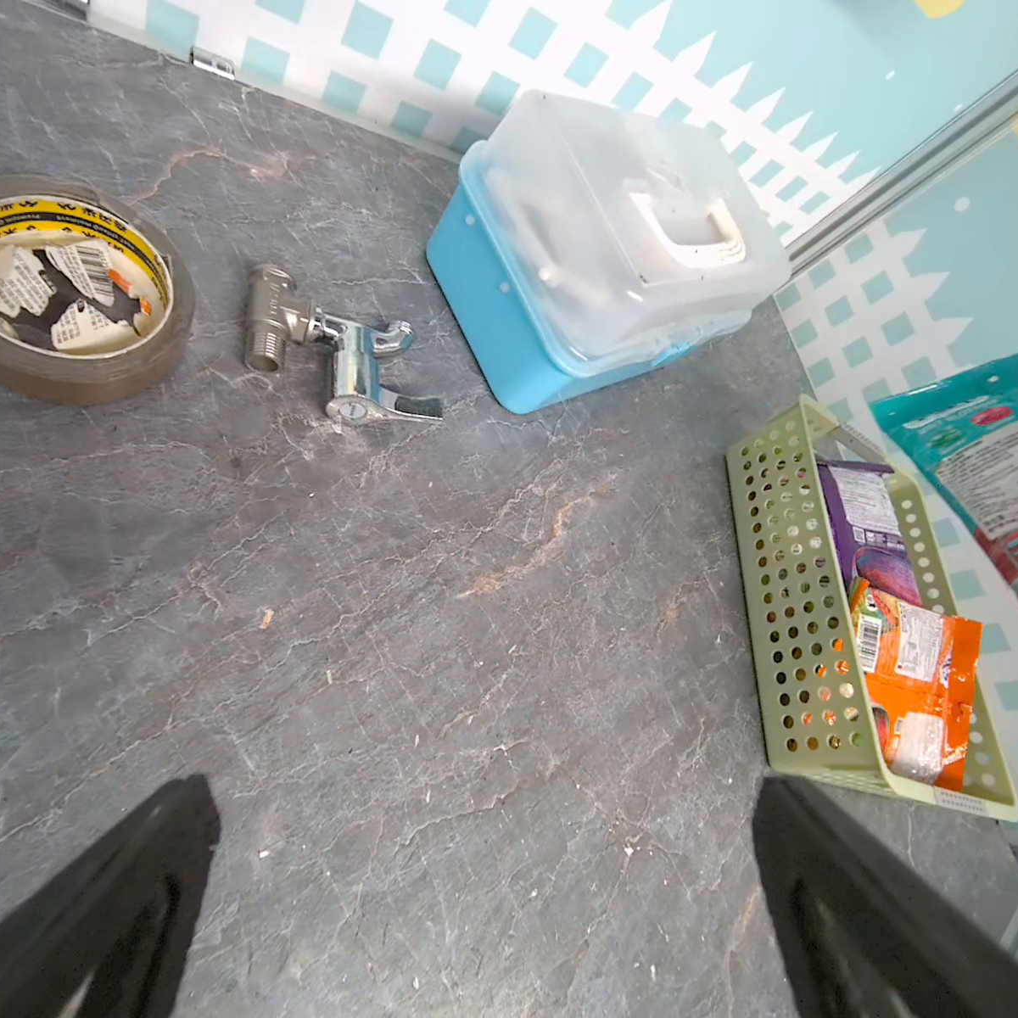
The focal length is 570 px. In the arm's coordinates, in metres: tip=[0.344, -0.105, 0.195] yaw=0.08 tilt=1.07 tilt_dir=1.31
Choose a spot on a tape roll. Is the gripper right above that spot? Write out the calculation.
Tape roll: at (56, 288)
Going straight down, the gripper lands at: (236, 823)
Error right in the picture: about -0.121 m
Error up in the picture: about 0.196 m
Picture right, in the arm's axes = (cos(yaw), sin(yaw)) = (cos(0.08), sin(0.08)) = (0.997, 0.080)
Picture up, in the arm's axes = (-sin(yaw), cos(yaw)) = (-0.080, 0.997)
Move = error right * picture right + error up * picture up = -0.121 * (0.997, 0.080) + 0.196 * (-0.080, 0.997) = (-0.136, 0.186) m
Target = tip + move = (0.344, -0.105) + (-0.136, 0.186) = (0.208, 0.081) m
Distance to move = sqrt((-0.136)^2 + 0.186^2) = 0.230 m
Lined up (within 0.02 m)? 0.230 >= 0.02, so no
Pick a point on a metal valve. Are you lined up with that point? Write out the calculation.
Metal valve: at (282, 316)
Going straight down, the gripper lands at: (236, 823)
Error right in the picture: about -0.026 m (as if seen from straight overhead; perspective puts the point's pixel right of the landing spot)
Error up in the picture: about 0.225 m
Picture right, in the arm's axes = (cos(yaw), sin(yaw)) = (cos(0.08), sin(0.08)) = (0.997, 0.080)
Picture up, in the arm's axes = (-sin(yaw), cos(yaw)) = (-0.080, 0.997)
Move = error right * picture right + error up * picture up = -0.026 * (0.997, 0.080) + 0.225 * (-0.080, 0.997) = (-0.044, 0.222) m
Target = tip + move = (0.344, -0.105) + (-0.044, 0.222) = (0.300, 0.117) m
Distance to move = sqrt((-0.044)^2 + 0.222^2) = 0.226 m
Lined up (within 0.02 m)? 0.226 >= 0.02, so no
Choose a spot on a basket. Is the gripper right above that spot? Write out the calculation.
Basket: at (808, 676)
Going straight down, the gripper lands at: (236, 823)
Error right in the picture: about 0.369 m
Error up in the picture: about 0.089 m
Picture right, in the arm's axes = (cos(yaw), sin(yaw)) = (cos(0.08), sin(0.08)) = (0.997, 0.080)
Picture up, in the arm's axes = (-sin(yaw), cos(yaw)) = (-0.080, 0.997)
Move = error right * picture right + error up * picture up = 0.369 * (0.997, 0.080) + 0.089 * (-0.080, 0.997) = (0.361, 0.118) m
Target = tip + move = (0.344, -0.105) + (0.361, 0.118) = (0.705, 0.013) m
Distance to move = sqrt(0.361^2 + 0.118^2) = 0.380 m
Lined up (within 0.02 m)? 0.380 >= 0.02, so no
